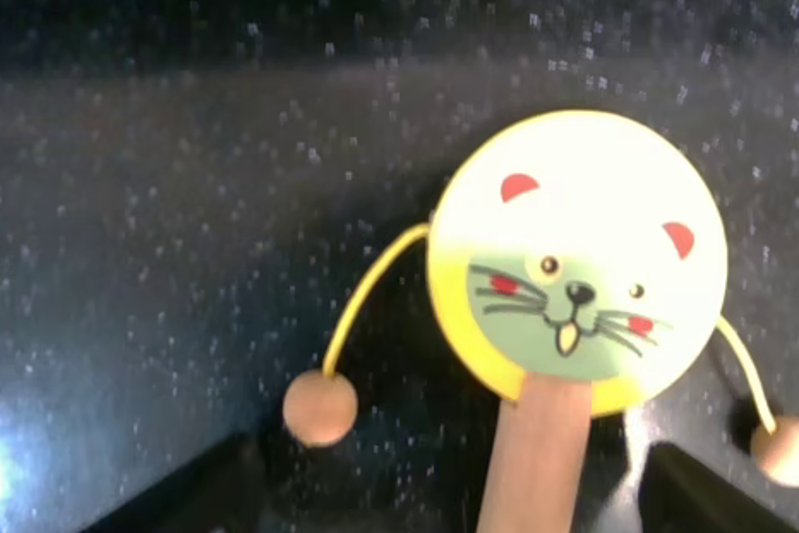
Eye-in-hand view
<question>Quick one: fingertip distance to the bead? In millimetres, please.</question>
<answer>25</answer>
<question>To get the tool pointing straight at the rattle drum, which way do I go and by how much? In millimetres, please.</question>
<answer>19 right and 36 up</answer>
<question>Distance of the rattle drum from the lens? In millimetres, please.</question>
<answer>84</answer>
